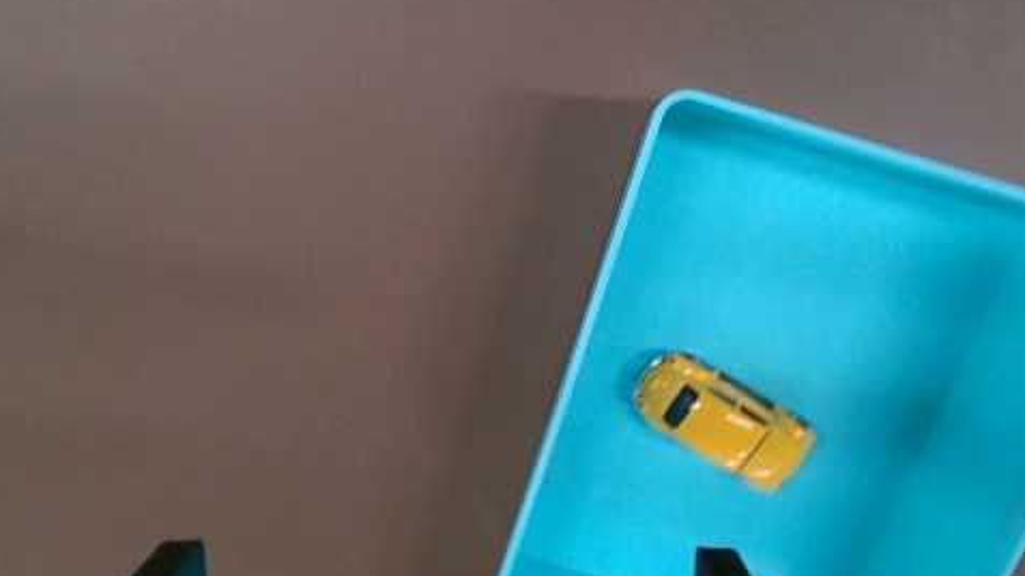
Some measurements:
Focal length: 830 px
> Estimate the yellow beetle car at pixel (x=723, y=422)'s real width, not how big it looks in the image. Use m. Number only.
0.045
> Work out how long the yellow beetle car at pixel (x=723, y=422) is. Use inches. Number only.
4.0
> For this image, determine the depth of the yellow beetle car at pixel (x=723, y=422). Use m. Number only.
0.467
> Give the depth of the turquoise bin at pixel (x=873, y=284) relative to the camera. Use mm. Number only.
476
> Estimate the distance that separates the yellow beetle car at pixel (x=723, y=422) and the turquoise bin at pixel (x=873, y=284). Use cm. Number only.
11.8
